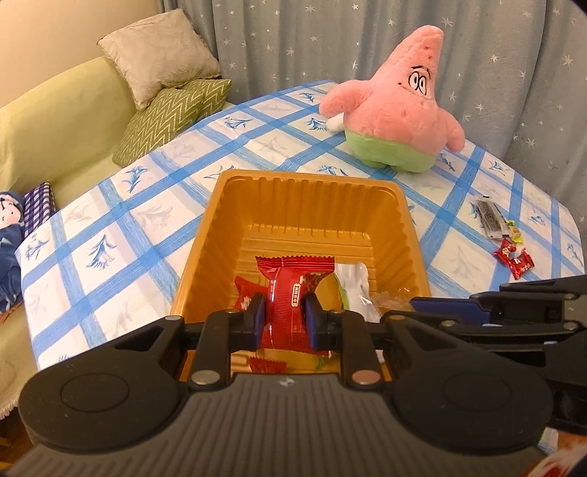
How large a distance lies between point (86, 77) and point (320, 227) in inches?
45.94

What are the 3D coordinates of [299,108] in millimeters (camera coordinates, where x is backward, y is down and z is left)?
(-559, -273, -29)

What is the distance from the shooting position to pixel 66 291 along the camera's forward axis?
26.3cm

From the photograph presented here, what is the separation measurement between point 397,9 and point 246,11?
23.49 inches

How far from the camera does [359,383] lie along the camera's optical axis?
5.5 cm

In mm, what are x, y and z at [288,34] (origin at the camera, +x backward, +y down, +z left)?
(-730, -650, -9)

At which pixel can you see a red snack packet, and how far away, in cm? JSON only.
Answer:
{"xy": [290, 290], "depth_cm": 14.9}

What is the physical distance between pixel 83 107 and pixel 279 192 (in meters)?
1.066

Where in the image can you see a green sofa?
(55, 116)

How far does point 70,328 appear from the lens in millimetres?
233

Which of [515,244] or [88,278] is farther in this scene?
[515,244]

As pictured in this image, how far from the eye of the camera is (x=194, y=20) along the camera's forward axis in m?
0.940

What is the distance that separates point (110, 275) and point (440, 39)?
0.552 meters

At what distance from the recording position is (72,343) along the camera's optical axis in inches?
8.71

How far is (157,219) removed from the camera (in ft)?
1.134

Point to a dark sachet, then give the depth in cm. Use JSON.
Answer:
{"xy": [489, 216], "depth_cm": 33.0}

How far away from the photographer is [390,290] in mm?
256

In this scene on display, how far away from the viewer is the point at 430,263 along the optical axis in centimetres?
30.1

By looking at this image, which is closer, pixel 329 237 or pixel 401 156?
pixel 329 237

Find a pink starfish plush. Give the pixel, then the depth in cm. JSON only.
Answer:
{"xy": [396, 107], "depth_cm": 32.3}

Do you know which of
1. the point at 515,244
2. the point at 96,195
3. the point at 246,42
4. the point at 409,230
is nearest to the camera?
the point at 409,230

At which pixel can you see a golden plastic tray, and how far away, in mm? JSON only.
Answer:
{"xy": [305, 190], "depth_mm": 309}

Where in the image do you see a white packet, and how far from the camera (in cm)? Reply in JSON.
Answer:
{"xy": [354, 279], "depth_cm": 26.3}
